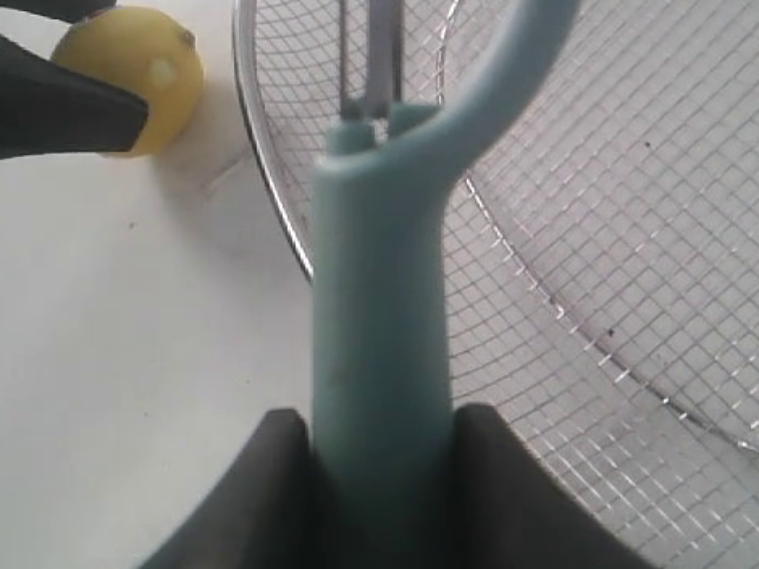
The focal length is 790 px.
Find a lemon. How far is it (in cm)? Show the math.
Position in the image: (131, 47)
Edge pixels: (98, 13), (180, 131)
Size in pixels = √((180 − 98)² + (131 − 13)²) = 144 px
Real size ≈ 5.5 cm
Distance = focal length × real size ÷ size in pixels = 790 × 5.5 ÷ 144 = 30.2 cm
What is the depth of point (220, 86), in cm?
34.8
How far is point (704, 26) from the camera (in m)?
0.256
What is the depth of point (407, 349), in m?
0.103
